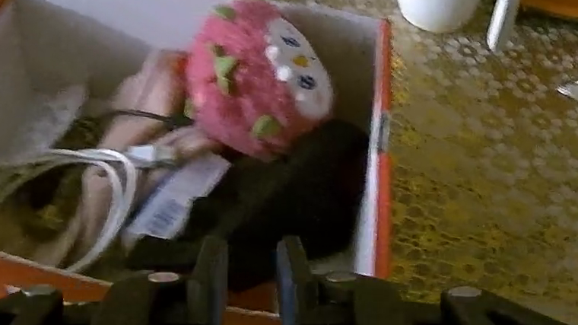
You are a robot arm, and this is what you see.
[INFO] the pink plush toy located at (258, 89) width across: 77 millimetres.
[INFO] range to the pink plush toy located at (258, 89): 296 millimetres.
